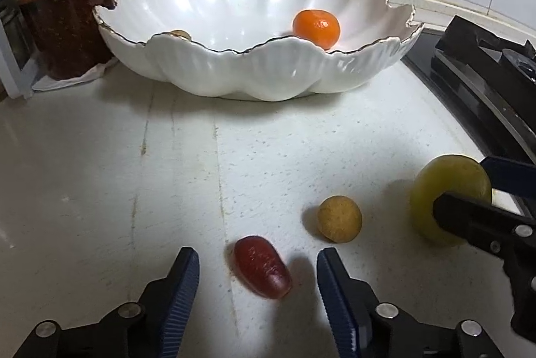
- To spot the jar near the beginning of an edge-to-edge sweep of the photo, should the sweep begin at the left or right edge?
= left
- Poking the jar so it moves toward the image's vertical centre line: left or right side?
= left
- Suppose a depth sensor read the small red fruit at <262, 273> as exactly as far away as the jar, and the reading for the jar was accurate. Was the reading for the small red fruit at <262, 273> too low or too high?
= too high
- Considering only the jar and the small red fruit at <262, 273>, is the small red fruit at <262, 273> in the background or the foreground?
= the foreground
